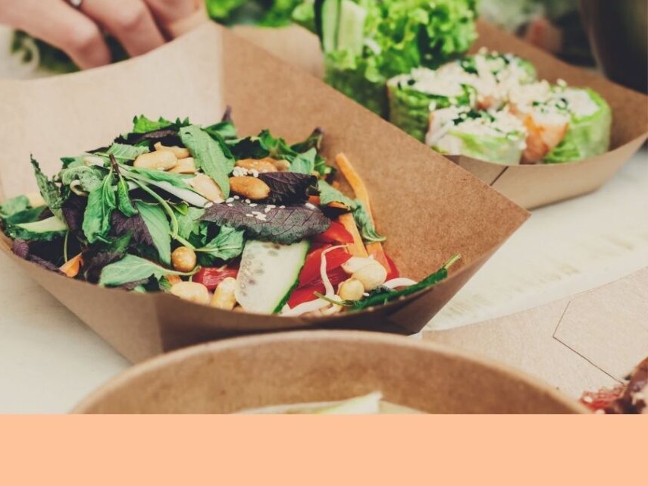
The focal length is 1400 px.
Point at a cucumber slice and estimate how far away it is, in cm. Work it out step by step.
Pixel: (268, 274)
Opposite edges: (245, 309), (302, 240)
Size in pixels = √((302 − 245)² + (309 − 240)²) = 89 px
Physical size ≈ 2.8 cm
Distance = focal length × physical size ÷ size in pixels = 1400 × 2.8 ÷ 89 = 44.0 cm
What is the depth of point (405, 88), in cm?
51.1
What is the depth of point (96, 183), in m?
0.440
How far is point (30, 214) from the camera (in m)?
0.457
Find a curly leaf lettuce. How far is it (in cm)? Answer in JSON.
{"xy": [402, 31], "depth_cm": 53.9}
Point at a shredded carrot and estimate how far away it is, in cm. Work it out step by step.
Pixel: (364, 199)
Opposite edges: (343, 154), (388, 272)
Size in pixels = √((388 − 343)² + (272 − 154)²) = 126 px
Physical size ≈ 4.4 cm
Distance = focal length × physical size ÷ size in pixels = 1400 × 4.4 ÷ 126 = 48.9 cm
